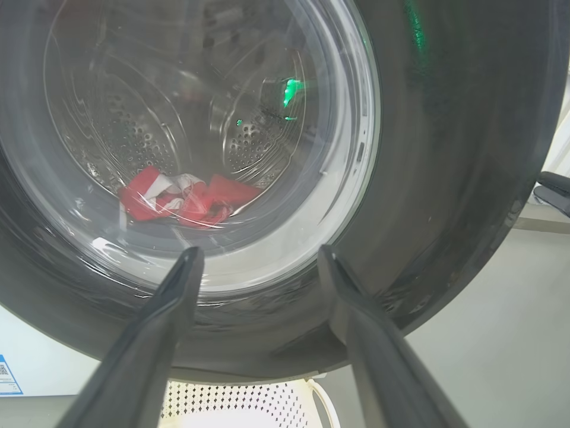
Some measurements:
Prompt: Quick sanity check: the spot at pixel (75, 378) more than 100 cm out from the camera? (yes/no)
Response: No.

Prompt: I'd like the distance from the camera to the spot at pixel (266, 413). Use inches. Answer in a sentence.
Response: The estimated depth of the spot at pixel (266, 413) from the camera is 19.4 in.

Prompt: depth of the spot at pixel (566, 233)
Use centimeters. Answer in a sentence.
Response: The distance between the lens and the spot at pixel (566, 233) is 172.7 cm.

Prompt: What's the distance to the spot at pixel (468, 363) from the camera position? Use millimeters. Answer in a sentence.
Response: The spot at pixel (468, 363) lies at roughly 747 mm from the camera.

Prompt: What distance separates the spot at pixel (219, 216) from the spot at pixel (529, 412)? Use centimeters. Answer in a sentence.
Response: The vector from the spot at pixel (219, 216) to the spot at pixel (529, 412) has a length of 84.0 cm.

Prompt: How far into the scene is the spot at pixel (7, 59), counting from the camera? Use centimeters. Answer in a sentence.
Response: The distance from the camera to the spot at pixel (7, 59) is 20.9 cm.

